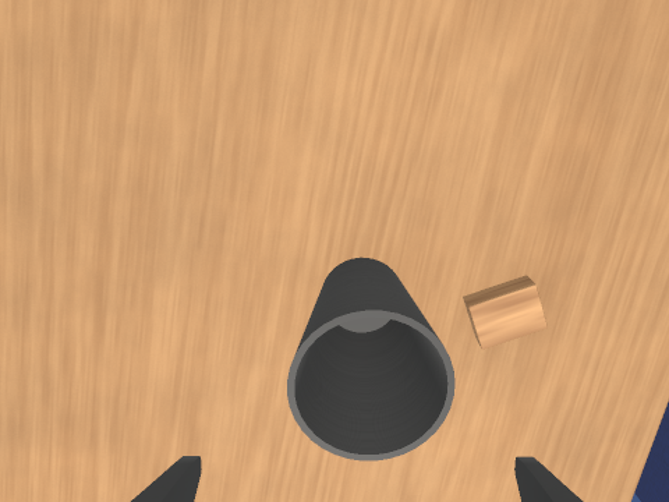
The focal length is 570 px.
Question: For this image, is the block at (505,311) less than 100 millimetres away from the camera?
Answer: No.

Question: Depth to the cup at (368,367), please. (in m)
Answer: Approximately 0.300 metres.

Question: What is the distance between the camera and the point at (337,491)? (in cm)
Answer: Approximately 36.9 centimetres.

